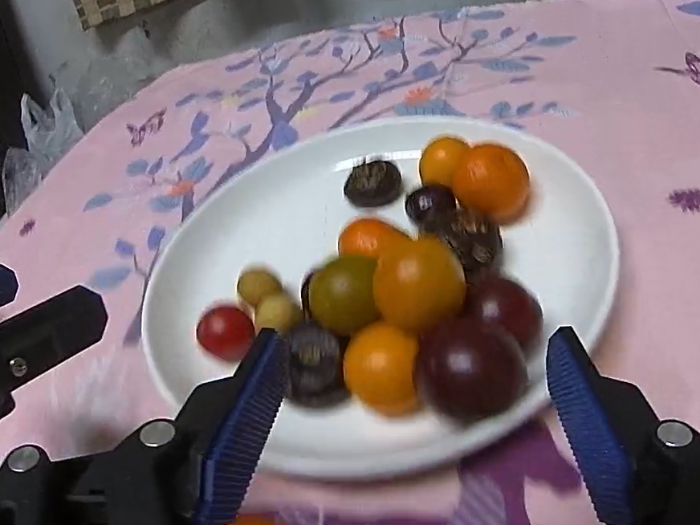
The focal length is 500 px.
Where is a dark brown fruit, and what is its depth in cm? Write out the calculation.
Pixel: (373, 183)
Endpoints: (345, 183), (401, 183)
Size in pixels = 401 - 345 = 56 px
Actual size ~ 3.7 cm
Distance = focal length * actual size / size in pixels = 500 * 3.7 / 56 = 33.0 cm
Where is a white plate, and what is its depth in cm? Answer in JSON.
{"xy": [279, 216], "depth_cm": 33.0}
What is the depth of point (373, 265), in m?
0.209
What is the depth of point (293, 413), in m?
0.209
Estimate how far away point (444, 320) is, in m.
0.178
